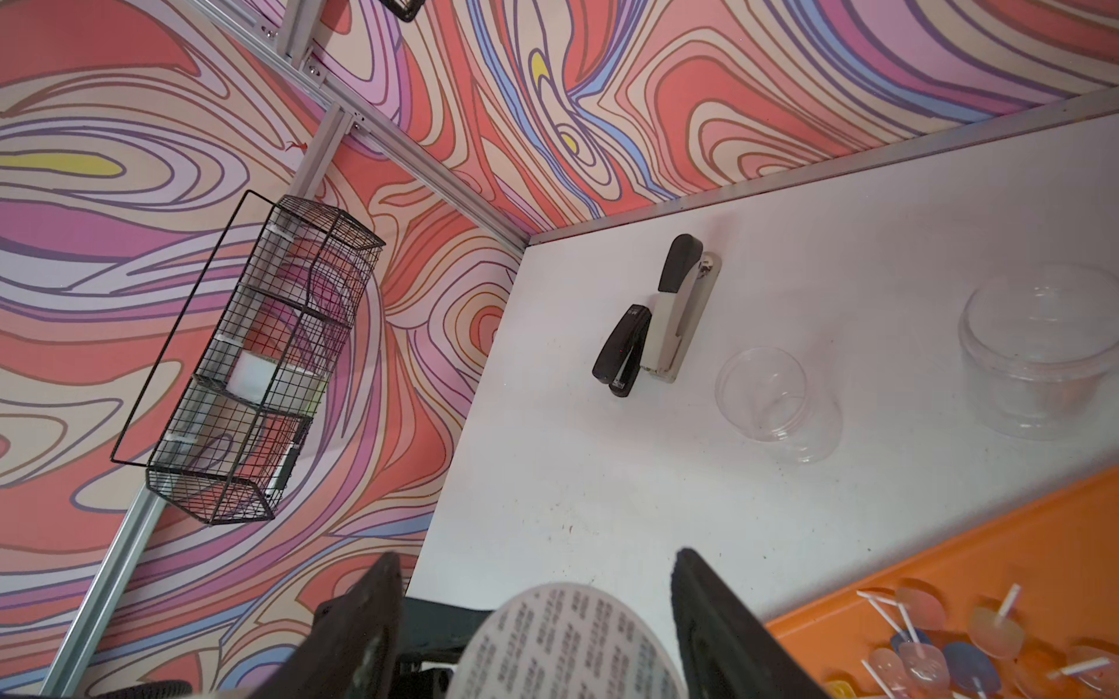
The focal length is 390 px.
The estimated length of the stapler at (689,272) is 15 cm.
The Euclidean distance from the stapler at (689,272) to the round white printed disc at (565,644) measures 41 cm.
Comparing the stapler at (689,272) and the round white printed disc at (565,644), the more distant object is the stapler.
